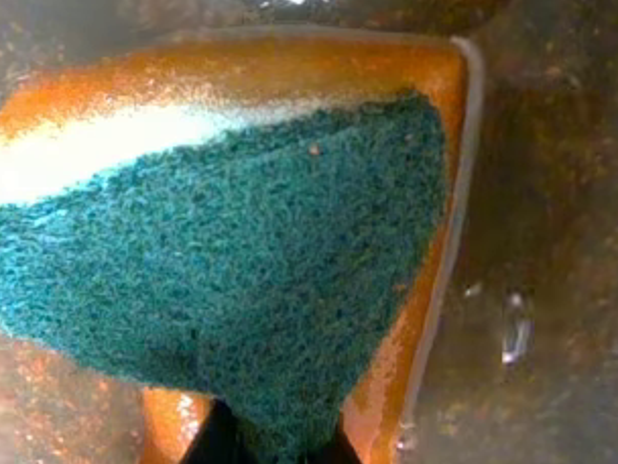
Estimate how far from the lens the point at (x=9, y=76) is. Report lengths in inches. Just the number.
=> 3
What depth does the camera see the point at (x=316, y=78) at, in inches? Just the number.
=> 3
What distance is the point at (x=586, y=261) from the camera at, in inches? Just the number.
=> 3
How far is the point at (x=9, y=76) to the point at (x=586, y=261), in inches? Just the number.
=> 3
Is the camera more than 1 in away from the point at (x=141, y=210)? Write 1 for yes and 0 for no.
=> 1
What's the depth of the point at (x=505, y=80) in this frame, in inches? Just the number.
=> 3
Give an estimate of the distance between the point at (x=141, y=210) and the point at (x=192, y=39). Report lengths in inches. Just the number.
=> 1
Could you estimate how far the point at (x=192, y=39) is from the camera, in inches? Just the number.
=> 3
